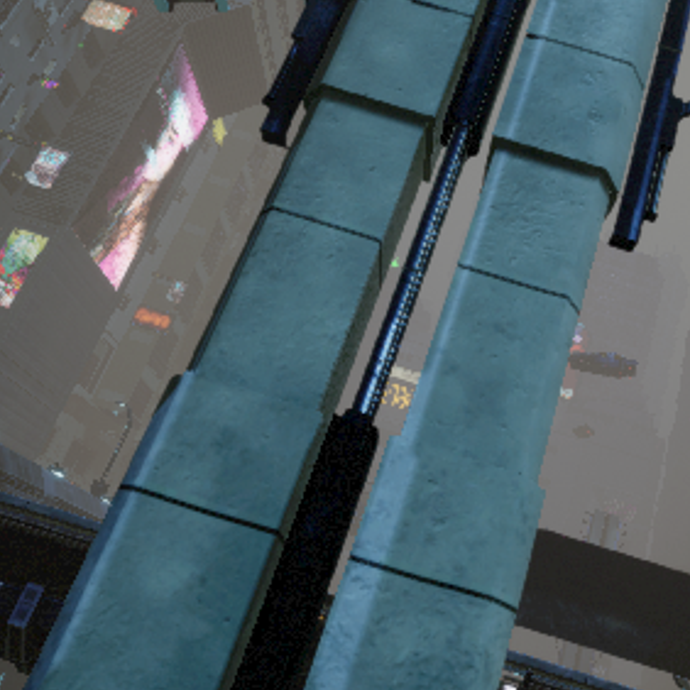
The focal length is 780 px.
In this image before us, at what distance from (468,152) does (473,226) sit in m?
0.65

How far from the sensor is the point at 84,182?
46.1 metres

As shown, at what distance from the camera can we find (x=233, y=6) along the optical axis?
50.3 m

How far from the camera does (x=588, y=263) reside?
4.69 meters

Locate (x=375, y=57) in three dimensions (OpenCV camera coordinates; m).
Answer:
(0.24, -1.89, 5.12)

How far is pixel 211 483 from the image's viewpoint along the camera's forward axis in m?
4.17

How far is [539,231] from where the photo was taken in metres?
4.66

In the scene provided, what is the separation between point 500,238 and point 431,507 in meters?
1.68

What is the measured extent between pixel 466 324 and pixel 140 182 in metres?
55.2

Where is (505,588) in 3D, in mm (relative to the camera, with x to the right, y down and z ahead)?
(841, 1235, 3939)

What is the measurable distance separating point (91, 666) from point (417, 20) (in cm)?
424

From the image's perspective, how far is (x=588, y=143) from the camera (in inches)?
190

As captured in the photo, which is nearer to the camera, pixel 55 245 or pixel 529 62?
pixel 529 62

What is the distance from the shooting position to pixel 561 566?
16.2 metres

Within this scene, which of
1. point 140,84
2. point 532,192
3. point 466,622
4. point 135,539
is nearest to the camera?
point 466,622

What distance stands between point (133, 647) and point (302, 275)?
2.09 m

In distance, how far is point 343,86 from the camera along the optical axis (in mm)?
5045

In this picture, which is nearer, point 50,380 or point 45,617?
point 45,617

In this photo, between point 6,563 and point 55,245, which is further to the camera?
point 55,245

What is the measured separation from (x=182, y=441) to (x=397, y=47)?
288cm

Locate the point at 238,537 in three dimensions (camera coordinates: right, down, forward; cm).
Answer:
(-49, 95, 406)

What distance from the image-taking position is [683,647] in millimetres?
15489

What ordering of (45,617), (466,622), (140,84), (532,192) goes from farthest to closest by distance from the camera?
(140,84) > (45,617) > (532,192) > (466,622)
